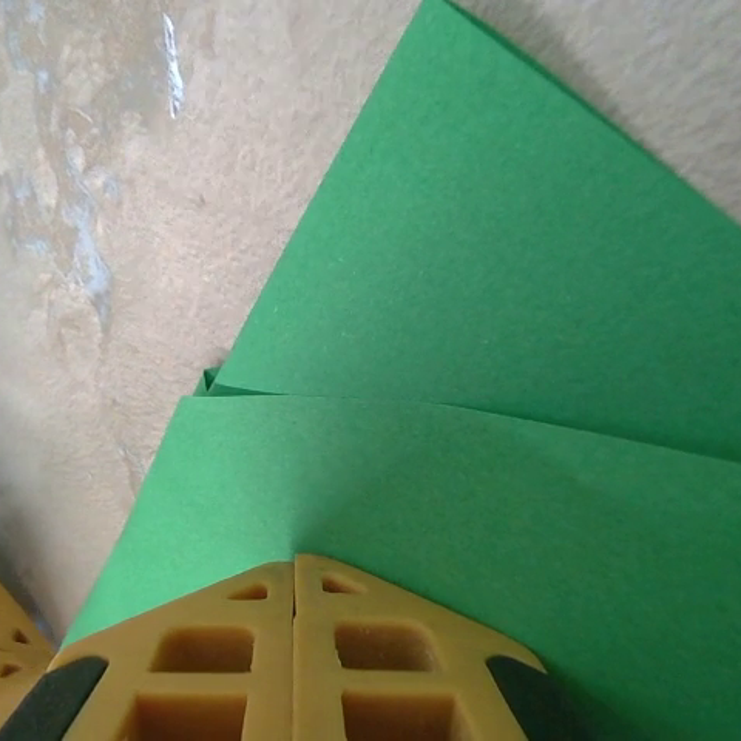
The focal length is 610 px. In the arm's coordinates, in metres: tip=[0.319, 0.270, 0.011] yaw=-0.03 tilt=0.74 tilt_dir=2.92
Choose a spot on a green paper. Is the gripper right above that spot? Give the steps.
Green paper: at (491, 255)
Where the gripper would land: (305, 581)
Offset right in the picture ≈ 0.026 m
Offset up in the picture ≈ 0.054 m
Picture right, in the arm's axes = (cos(yaw), sin(yaw)) = (cos(-0.03), sin(-0.03)) = (1.000, -0.030)
Picture up, in the arm's axes = (-sin(yaw), cos(yaw)) = (0.030, 1.000)
Move = offset right · picture right + offset up · picture up = 0.026 · (1.000, -0.030) + 0.054 · (0.030, 1.000) = (0.028, 0.053) m
Target = tip + move = (0.319, 0.270) + (0.028, 0.053) = (0.347, 0.323) m
Distance to move = √(0.028² + 0.053²) = 0.060 m
Lined up (within 0.02 m)? 0.060 ≥ 0.02, so no
